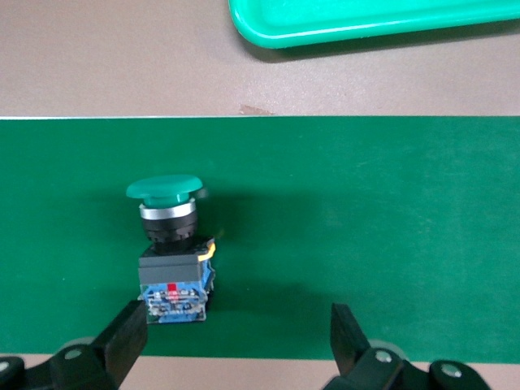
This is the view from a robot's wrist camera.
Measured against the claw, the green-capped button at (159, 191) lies left.
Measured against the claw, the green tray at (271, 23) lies right.
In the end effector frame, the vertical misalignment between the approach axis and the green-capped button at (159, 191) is 6 cm up.
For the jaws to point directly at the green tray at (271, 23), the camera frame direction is up.
